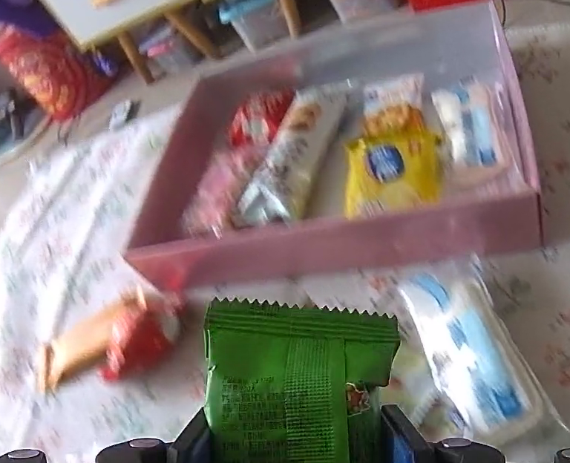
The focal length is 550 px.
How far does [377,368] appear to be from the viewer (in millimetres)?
117

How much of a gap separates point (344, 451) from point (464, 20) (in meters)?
0.361

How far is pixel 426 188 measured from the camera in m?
0.310

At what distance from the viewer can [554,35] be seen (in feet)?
1.250

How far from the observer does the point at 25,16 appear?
51.91 inches

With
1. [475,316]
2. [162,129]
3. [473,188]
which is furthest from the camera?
[162,129]

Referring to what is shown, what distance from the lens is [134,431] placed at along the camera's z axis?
1.031 feet

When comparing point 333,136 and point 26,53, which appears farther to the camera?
point 26,53

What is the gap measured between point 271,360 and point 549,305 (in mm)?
194

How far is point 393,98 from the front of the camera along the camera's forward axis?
1.247 ft

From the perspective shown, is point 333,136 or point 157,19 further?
point 157,19

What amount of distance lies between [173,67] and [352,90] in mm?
1111

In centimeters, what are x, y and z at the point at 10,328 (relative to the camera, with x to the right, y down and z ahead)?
(-24.6, 8.2, 44.7)

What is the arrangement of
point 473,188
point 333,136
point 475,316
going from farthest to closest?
1. point 333,136
2. point 473,188
3. point 475,316

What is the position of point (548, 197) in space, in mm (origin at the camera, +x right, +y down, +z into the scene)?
(152, -22, 294)

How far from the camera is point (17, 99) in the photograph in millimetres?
1668

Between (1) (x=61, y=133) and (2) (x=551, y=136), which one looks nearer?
(2) (x=551, y=136)

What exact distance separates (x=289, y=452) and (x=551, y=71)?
0.355 meters

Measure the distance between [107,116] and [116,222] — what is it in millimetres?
1100

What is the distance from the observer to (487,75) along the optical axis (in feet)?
1.239

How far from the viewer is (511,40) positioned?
398mm

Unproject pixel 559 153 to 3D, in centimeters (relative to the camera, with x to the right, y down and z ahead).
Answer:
(16.9, -5.1, 31.1)

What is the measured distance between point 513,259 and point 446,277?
0.126 ft
